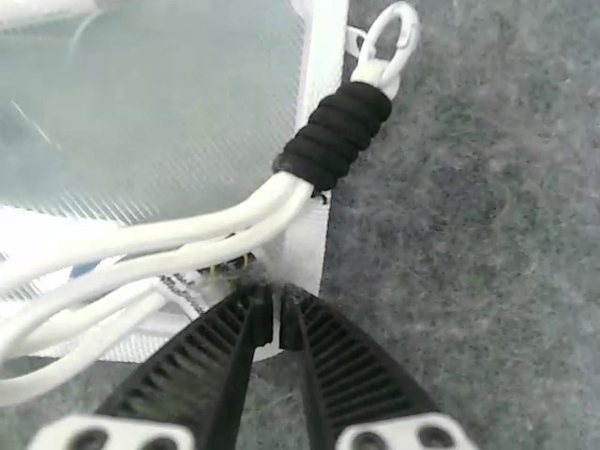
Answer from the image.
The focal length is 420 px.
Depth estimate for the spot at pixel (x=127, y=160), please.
~14.5 centimeters

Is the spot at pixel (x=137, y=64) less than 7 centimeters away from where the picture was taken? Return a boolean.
False

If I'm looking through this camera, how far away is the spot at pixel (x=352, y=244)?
~14.7 centimeters

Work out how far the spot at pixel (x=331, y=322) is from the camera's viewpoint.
~11.2 centimeters

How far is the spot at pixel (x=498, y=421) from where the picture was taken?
~14.4 centimeters

